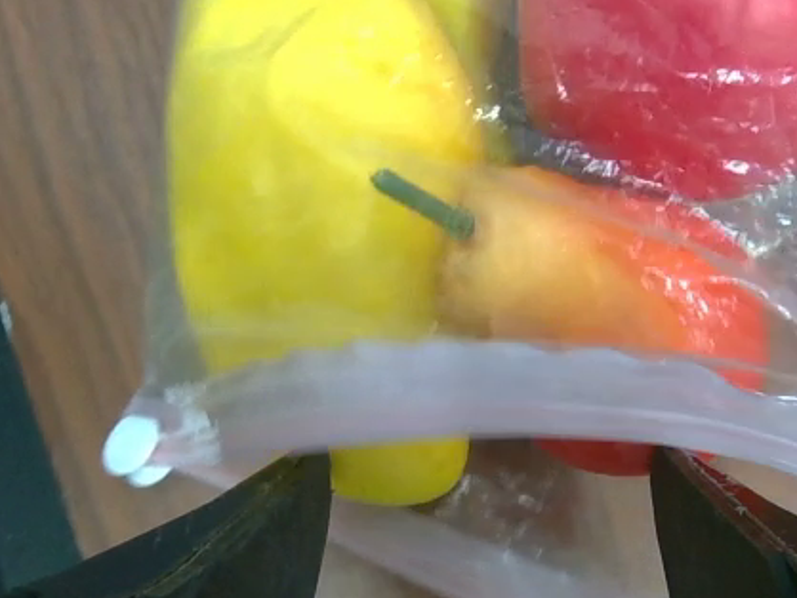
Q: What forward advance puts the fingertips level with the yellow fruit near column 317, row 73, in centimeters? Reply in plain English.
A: Along the tool axis, the yellow fruit near column 317, row 73 sits beyond the tool tip by 4.9 centimeters.
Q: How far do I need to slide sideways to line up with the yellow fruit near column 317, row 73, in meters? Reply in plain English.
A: The lateral move that lines the hand up with the yellow fruit near column 317, row 73 is 0.032 meters left.
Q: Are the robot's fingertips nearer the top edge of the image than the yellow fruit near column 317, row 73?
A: No.
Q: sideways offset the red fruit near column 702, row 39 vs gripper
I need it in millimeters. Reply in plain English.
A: The lateral offset of the red fruit near column 702, row 39 from the gripper fingertips is 41 millimeters right.
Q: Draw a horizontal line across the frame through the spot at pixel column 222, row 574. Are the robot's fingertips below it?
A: No.
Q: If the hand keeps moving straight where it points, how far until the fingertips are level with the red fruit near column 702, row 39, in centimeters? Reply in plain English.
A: Projected onto the approach axis, the distance from the fingertips to the red fruit near column 702, row 39 comes to 5.9 centimeters.
